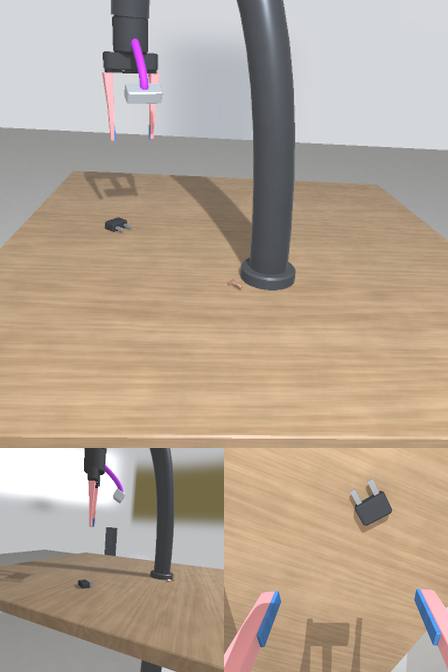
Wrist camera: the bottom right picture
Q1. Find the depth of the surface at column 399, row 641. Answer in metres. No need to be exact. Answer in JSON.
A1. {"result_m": 0.39}

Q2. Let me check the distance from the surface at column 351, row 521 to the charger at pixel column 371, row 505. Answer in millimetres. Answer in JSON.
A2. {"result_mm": 38}

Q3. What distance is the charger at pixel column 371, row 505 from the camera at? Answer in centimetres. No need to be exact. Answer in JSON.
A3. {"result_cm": 24}

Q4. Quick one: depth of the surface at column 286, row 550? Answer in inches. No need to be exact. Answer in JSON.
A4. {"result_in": 12}

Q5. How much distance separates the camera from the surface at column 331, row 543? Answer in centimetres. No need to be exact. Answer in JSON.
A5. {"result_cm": 29}

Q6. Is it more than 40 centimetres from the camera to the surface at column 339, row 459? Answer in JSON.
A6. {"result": false}

